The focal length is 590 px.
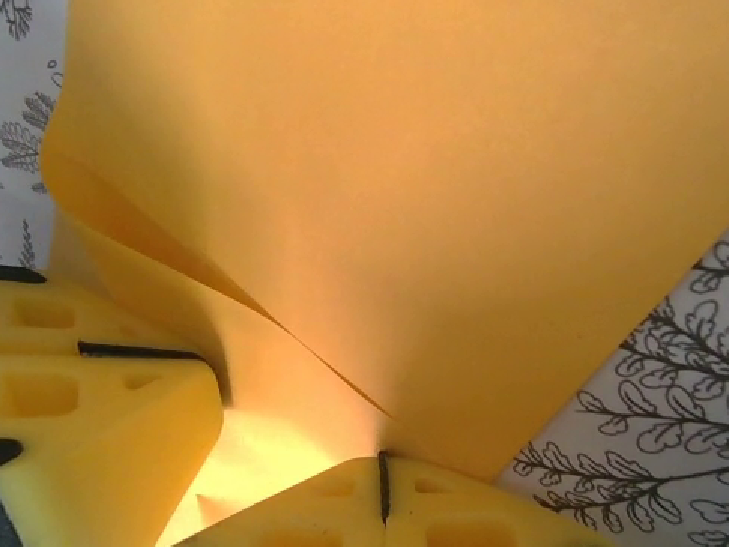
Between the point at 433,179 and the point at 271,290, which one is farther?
the point at 271,290

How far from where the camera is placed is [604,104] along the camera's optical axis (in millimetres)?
56

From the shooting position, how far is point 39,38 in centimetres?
10.1

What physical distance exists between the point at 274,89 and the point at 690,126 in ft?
0.163

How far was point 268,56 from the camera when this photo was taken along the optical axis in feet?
0.249

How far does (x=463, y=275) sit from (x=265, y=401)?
4.8 cm

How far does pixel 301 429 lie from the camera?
0.101 metres

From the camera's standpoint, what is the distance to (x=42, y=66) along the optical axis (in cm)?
10.3

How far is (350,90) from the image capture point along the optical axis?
2.79 inches

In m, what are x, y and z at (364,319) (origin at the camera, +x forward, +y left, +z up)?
(0.084, 0.000, -0.007)

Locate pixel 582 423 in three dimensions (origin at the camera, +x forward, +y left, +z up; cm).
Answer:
(7.1, -2.7, -1.8)

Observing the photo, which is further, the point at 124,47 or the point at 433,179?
the point at 124,47

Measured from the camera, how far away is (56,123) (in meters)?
0.107

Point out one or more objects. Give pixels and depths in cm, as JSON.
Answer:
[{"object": "sheet", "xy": [465, 157], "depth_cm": 6.6}]

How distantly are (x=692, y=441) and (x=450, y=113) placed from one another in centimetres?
4.5

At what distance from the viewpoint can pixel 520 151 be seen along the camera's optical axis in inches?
2.46

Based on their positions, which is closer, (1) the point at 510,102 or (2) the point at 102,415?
(1) the point at 510,102

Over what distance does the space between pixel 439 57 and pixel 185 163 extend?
4.7 centimetres
